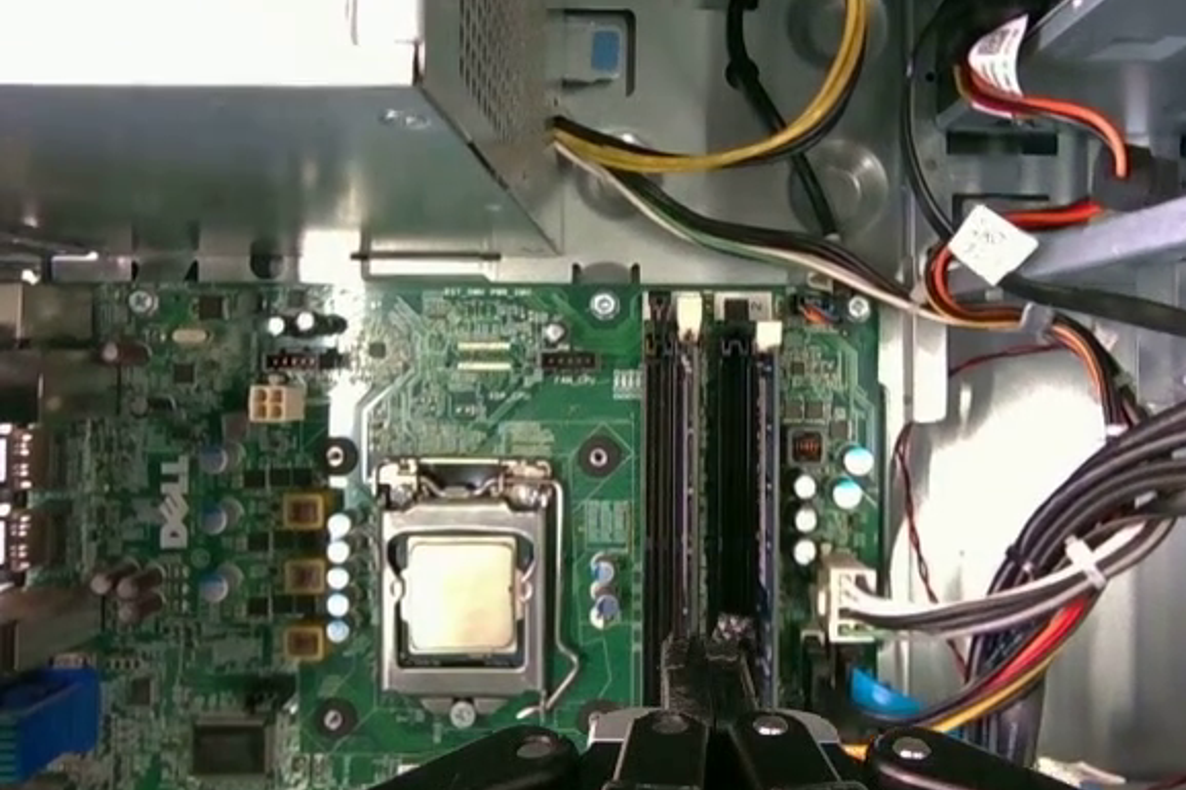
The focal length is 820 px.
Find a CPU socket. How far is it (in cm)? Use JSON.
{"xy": [466, 565], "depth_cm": 22.6}
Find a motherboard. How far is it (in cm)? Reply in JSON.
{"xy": [339, 530], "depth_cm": 22.3}
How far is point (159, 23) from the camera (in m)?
0.09
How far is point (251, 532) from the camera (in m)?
0.23
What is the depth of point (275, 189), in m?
0.15
